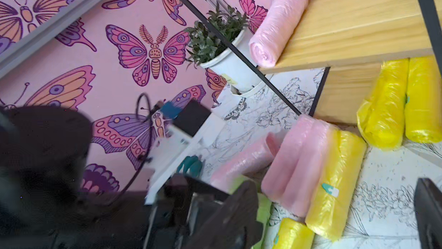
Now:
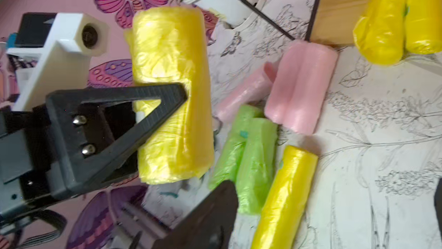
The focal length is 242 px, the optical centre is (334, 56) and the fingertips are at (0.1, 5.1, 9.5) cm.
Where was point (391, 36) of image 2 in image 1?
[392, 122]
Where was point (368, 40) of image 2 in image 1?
[370, 123]
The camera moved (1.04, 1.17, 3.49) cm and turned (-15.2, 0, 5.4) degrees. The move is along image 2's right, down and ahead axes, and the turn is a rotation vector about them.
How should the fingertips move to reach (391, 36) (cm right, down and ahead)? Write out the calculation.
Same point in image 1: (392, 122)
Lens distortion: small, but non-square pixels can throw off triangulation
Depth by eye ≈ 32.5 cm
Right of the camera ≈ 7.6 cm
Down from the camera ≈ -2.5 cm
From the fingertips = (right, down, depth) − fingertips = (7.6, -2.5, 32.5) − (0.1, 5.1, 9.5) = (7.5, -7.6, 23.0) cm
Between the fingers? no
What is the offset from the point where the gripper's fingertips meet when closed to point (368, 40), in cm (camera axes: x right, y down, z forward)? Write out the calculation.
Same point in image 1: (370, 123)
Lens distortion: small, but non-square pixels can throw off triangulation
Depth by eye ≈ 34.1 cm
Right of the camera ≈ 4.7 cm
Down from the camera ≈ -2.1 cm
From the fingertips = (right, down, depth) − fingertips = (4.7, -2.1, 34.1) − (0.1, 5.1, 9.5) = (4.6, -7.2, 24.6) cm
Between the fingers? no
